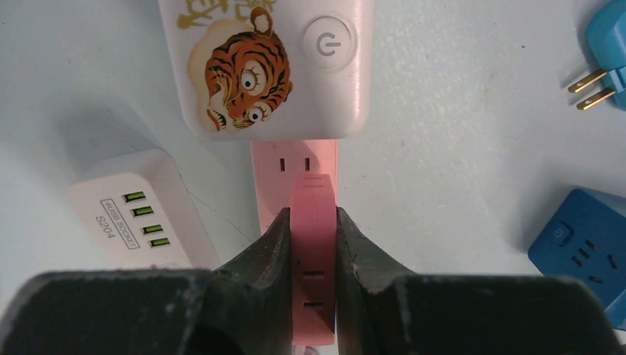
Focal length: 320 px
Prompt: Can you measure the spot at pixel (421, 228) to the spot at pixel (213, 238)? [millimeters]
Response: 142 millimeters

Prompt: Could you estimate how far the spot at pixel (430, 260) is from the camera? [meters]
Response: 0.229 meters

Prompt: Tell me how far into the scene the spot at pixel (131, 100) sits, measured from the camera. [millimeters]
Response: 175 millimeters

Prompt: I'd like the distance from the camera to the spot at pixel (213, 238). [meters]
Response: 0.218 meters

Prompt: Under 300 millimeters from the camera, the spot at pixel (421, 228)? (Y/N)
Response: Y

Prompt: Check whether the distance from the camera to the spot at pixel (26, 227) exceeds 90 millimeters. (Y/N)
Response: Y

